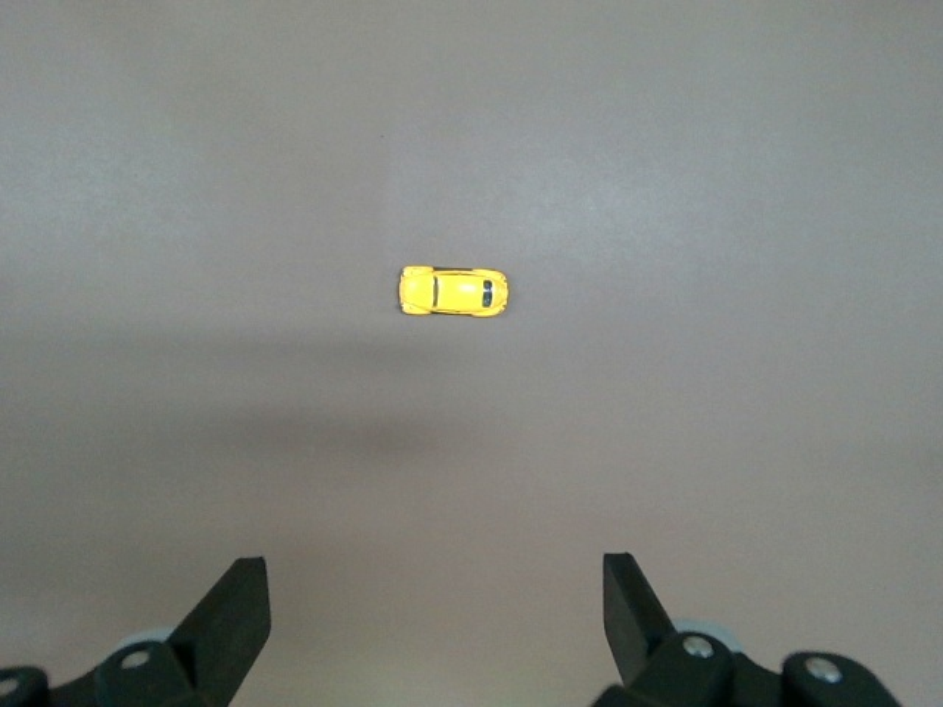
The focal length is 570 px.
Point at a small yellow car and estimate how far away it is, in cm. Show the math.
Position in the image: (453, 289)
Edge pixels: (398, 290), (508, 293)
Span in the image = sqrt((508 - 398)**2 + (293 - 290)**2) = 110 px
Actual span ~ 10.6 cm
Depth = focal length * actual span / span in the image = 570 * 10.6 / 110 = 54.9 cm
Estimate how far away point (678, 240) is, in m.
0.56
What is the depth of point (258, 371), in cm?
58.7
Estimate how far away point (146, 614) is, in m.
0.63
